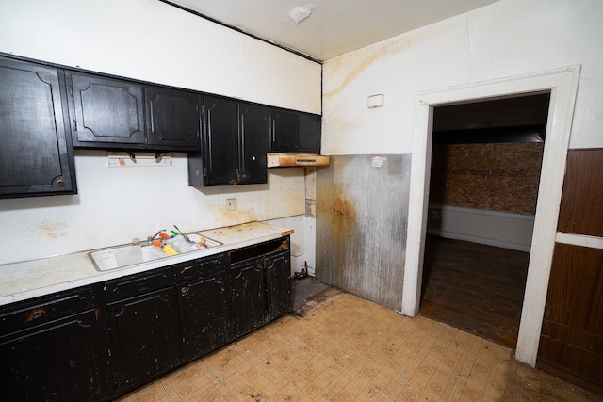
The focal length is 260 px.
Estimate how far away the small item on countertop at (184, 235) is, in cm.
225.9
